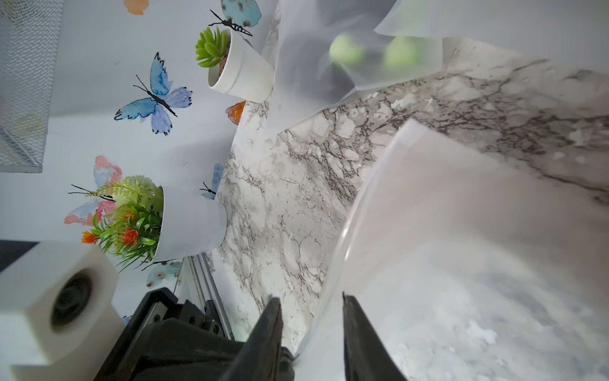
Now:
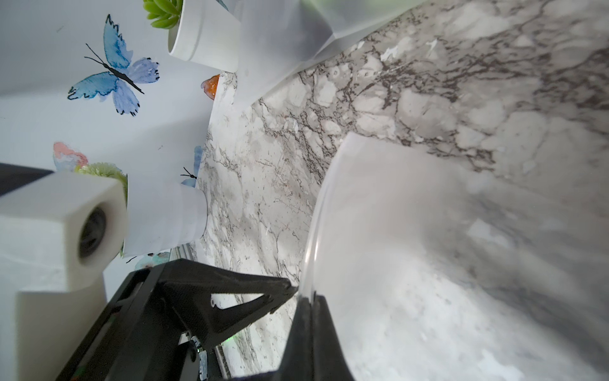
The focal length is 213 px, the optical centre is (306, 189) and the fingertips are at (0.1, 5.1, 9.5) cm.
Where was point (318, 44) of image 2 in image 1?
[343, 93]
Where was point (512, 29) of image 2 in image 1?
[482, 98]
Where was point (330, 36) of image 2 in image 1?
[353, 88]
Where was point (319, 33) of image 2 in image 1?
[344, 86]
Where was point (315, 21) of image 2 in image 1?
[342, 77]
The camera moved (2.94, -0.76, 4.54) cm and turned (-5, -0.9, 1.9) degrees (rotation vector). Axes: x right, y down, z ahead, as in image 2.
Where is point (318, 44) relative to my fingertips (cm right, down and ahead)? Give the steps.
Match in image 1: (343, 93)
Lens distortion: small
Without the rotation = (343, 93) rotated by (5, 0.9, -1.9) degrees = (345, 68)
Shift in x = 345 − 318 = 27 px
Pixels from centre = 345 − 306 = 39 px
Depth = (focal length × move right − pixels from centre × move ahead) ÷ shift = (213 × 2.94 − 39 × 4.54) ÷ 27 = (626.22 − 177.06) ÷ 27 = 449.16 ÷ 27 = 16.6 cm
Right of the camera ≈ 0.9 cm
Down from the camera ≈ -10.5 cm
From the fingertips = (right, down, depth) − fingertips = (0.9, -10.5, 16.6) − (0.1, 5.1, 9.5) = (0.8, -15.6, 7.1) cm
Between the fingers? no
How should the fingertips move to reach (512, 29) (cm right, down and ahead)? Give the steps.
Match in image 1: (482, 98)
Lens distortion: small
Without the rotation = (482, 98) rotated by (5, 0.9, -1.9) degrees = (492, 67)
Shift in y = 67 − 29 = 38 px
Pixels from centre = 67 − 189 = -122 px
Depth = (focal length × move down − pixels from centre × move ahead) ÷ shift = (213 × (-0.76) − (-122) × 4.54) ÷ 38 = (-161.88 − (-553.88)) ÷ 38 = 392 ÷ 38 = 10.3 cm
Right of the camera ≈ 10.0 cm
Down from the camera ≈ -7.2 cm
From the fingertips = (right, down, depth) − fingertips = (10.0, -7.2, 10.3) − (0.1, 5.1, 9.5) = (9.9, -12.3, 0.8) cm
Between the fingers? no
